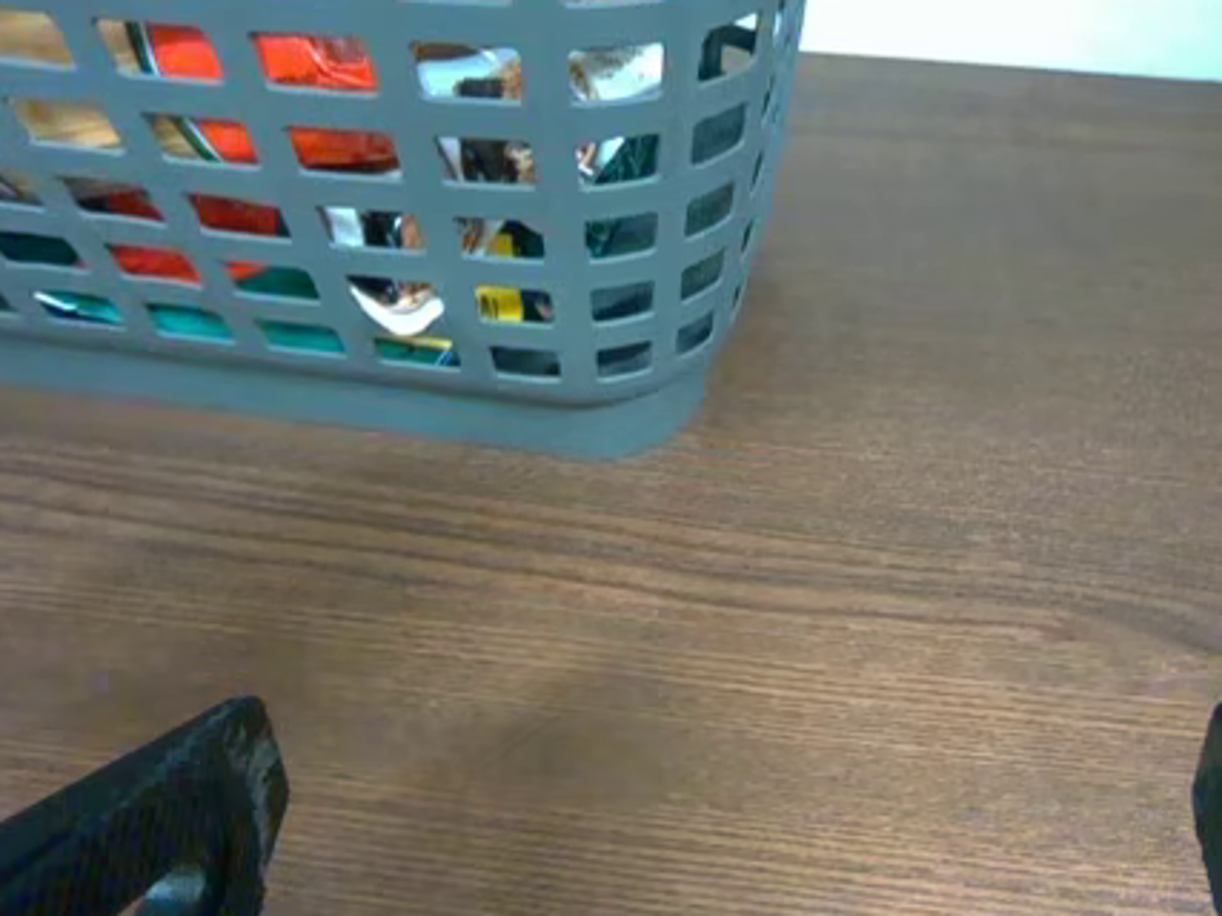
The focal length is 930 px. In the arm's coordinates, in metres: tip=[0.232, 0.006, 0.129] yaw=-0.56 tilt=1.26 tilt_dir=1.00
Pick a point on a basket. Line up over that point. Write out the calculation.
Basket: at (422, 241)
Going straight down, the gripper lands: below the image
Gap right in the image ≈ -0.084 m
Gap up in the image ≈ 0.164 m
Image right, in the arm's axes = (cos(yaw), sin(yaw)) = (cos(-0.56), sin(-0.56)) = (0.847, -0.531)
Image up, in the arm's axes = (-sin(yaw), cos(yaw)) = (0.531, 0.847)
Move = gap right × image right + gap up × image up = -0.084 × (0.847, -0.531) + 0.164 × (0.531, 0.847) = (0.016, 0.184) m
Target = tip + move = (0.232, 0.006) + (0.016, 0.184) = (0.248, 0.190) m
Distance to move = √(0.016² + 0.184²) = 0.185 m
Lined up before the move (within 0.02 m)? 0.185 ≥ 0.02, so no
